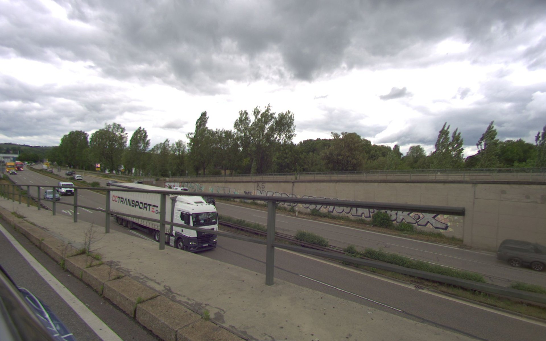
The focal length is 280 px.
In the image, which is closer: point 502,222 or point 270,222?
point 502,222

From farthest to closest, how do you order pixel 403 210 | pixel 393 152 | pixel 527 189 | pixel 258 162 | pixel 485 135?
1. pixel 258 162
2. pixel 393 152
3. pixel 485 135
4. pixel 403 210
5. pixel 527 189

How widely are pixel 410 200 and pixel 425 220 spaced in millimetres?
2486

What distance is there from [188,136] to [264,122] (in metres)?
22.7

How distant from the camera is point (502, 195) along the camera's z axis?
85.4 ft

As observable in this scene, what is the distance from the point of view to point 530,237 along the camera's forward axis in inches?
972

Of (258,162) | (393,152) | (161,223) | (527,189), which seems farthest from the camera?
(258,162)

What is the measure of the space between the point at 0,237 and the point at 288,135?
65.9 m

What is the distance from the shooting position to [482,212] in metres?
27.0

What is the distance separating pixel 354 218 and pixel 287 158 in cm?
2174

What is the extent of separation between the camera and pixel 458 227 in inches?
1110

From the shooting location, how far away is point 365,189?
34.6m

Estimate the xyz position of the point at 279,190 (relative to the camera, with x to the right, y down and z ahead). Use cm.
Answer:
(169, 310, 4365)

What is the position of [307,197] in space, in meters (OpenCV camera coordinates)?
(5.45, 3.83, 40.18)

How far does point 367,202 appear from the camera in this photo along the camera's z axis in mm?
34366

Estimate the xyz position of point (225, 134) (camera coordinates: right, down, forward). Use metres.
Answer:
(-10.50, -8.37, 69.06)

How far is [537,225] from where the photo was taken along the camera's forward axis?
24.4m

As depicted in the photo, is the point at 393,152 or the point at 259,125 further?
the point at 259,125

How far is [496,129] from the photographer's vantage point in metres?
36.1

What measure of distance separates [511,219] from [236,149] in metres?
60.6

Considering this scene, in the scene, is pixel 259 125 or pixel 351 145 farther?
pixel 259 125

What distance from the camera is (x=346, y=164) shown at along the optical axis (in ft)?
149

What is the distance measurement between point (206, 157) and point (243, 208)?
73.5 ft
